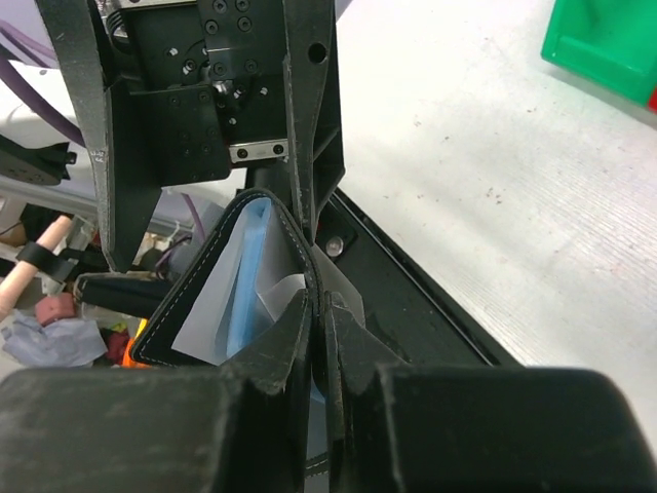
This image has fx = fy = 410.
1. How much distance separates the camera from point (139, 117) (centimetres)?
About 19.4 centimetres.
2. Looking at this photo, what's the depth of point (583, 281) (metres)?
I'd say 0.380 metres.
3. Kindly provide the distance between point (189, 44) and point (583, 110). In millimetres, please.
Roughly 399 millimetres.
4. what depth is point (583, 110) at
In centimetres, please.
41.3 centimetres from the camera.
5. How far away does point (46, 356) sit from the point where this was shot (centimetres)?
Somewhere near 229.6 centimetres.
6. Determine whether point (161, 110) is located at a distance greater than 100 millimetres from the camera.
yes
